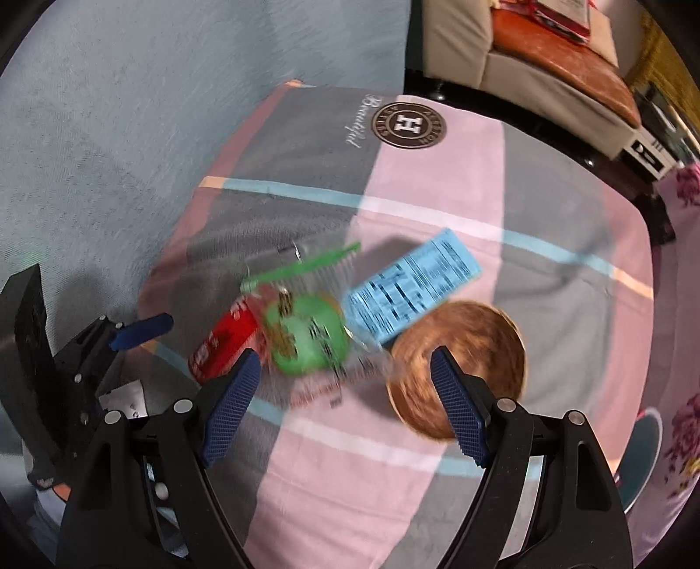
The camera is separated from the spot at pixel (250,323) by 16.5 cm.
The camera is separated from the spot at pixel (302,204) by 24.5 cm.
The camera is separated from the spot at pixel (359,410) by 19.3 cm.
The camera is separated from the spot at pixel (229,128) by 30.1 cm.
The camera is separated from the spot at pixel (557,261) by 19.7 cm.
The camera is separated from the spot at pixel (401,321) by 15.9 cm.
